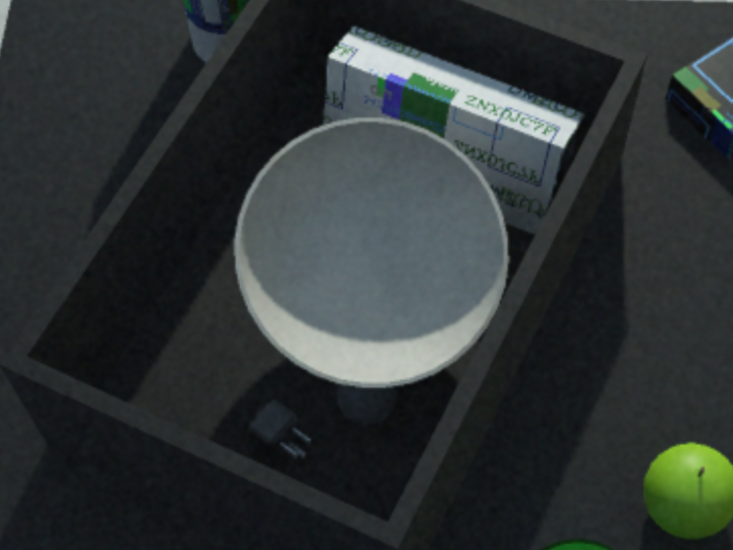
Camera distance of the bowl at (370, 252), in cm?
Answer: 91.8 centimeters
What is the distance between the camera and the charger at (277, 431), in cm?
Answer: 87.1 centimeters
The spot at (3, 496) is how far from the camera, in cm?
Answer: 89.1 centimeters
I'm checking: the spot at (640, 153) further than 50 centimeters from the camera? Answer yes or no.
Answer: yes
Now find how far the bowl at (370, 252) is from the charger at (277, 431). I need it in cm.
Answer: 13.8 centimeters
